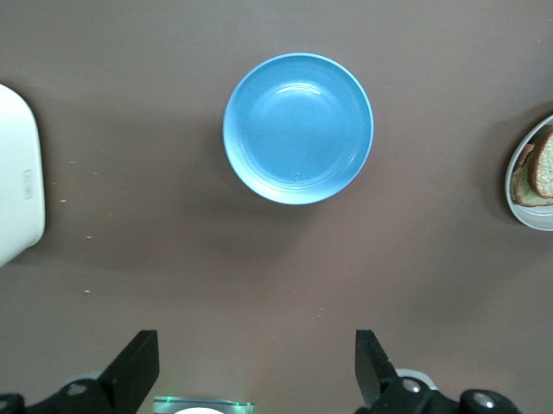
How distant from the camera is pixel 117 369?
115 mm

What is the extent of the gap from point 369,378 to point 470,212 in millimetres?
490

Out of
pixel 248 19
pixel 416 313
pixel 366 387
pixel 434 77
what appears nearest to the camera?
pixel 366 387

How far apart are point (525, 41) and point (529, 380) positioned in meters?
0.660

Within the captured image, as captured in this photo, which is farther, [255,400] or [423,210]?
[255,400]

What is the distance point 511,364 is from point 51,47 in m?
0.941

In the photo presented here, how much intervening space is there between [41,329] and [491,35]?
0.815 m

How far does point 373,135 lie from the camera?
47.2cm

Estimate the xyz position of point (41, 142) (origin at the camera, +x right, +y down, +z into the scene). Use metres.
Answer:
(-0.321, -0.092, 0.447)

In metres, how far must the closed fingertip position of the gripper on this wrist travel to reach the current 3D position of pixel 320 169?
0.342

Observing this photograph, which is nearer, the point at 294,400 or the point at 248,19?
the point at 248,19

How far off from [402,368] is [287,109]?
0.546 m

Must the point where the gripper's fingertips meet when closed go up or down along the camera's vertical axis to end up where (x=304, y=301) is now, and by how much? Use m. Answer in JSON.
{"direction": "down", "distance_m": 0.095}

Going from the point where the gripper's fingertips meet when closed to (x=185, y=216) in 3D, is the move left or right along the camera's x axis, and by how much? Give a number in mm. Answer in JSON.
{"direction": "left", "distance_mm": 131}

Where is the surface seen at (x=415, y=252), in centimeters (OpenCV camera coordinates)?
(22.4, 6.9, 55.2)

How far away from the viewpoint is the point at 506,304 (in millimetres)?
608

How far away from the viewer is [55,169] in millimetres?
462

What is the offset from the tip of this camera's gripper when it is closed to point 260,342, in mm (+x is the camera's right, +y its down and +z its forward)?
(-24, 179, 443)

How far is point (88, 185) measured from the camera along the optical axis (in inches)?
18.65

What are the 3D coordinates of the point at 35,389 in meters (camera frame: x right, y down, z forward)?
(-0.453, 0.333, 0.618)

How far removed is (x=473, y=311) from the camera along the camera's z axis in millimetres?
610

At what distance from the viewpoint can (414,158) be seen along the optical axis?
48.8 cm

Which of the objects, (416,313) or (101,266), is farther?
(416,313)

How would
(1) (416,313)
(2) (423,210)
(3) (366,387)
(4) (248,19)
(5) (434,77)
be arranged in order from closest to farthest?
(3) (366,387)
(4) (248,19)
(5) (434,77)
(2) (423,210)
(1) (416,313)

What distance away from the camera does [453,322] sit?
617 millimetres

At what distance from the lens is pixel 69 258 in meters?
0.516

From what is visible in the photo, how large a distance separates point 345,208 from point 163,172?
0.272 meters
